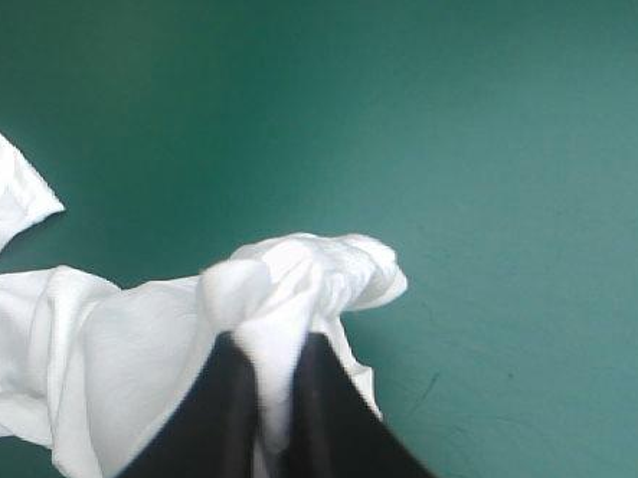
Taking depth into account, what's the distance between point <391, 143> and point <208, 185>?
110 mm.
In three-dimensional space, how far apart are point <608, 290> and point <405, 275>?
101 mm.
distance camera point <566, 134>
405 mm.
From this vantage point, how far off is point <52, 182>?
427 mm.
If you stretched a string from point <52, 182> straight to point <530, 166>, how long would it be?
281 mm.
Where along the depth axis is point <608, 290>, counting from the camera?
379 mm.
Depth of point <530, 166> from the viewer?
401 mm.
